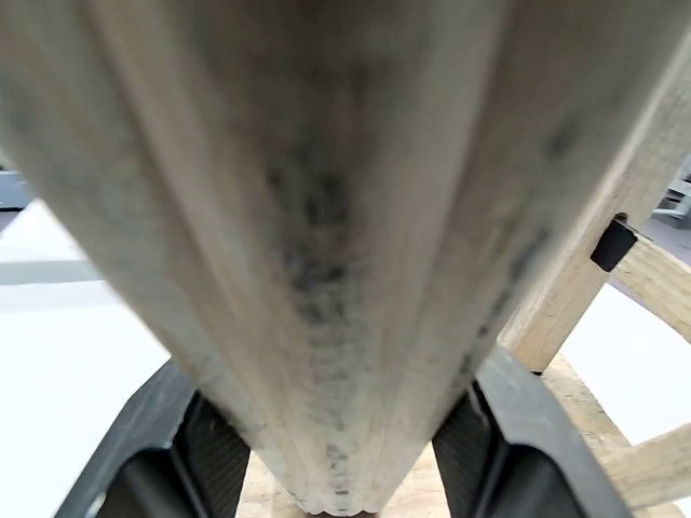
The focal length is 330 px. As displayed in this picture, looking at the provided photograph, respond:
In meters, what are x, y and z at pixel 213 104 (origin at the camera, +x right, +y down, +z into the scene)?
(-0.012, -0.016, 0.031)

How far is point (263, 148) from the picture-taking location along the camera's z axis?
3.3 centimetres

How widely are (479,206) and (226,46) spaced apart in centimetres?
3.0

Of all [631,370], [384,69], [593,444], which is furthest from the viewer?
[631,370]

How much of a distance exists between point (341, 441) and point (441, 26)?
0.07m

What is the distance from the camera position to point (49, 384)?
0.21 m

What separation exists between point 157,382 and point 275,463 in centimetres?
3.6

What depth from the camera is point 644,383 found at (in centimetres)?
27.8

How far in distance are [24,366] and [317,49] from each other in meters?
0.29

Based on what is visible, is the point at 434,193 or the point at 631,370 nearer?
the point at 434,193

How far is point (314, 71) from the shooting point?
0.03m

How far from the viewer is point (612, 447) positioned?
0.638 feet

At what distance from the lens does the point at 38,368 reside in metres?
0.21

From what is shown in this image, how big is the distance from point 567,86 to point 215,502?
85 millimetres

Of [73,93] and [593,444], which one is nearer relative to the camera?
[73,93]

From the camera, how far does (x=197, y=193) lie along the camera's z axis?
3.6 centimetres

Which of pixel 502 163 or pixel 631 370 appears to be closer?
pixel 502 163

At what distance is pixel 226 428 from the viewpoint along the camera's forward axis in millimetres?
69

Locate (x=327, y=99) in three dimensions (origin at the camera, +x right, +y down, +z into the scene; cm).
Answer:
(-0.1, -1.6, 3.0)

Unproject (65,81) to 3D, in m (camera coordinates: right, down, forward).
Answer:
(-0.026, -0.018, 0.030)

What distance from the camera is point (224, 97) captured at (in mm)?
30

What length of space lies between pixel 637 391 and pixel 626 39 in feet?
1.14

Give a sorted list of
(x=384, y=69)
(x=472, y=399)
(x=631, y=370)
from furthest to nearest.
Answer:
(x=631, y=370), (x=472, y=399), (x=384, y=69)
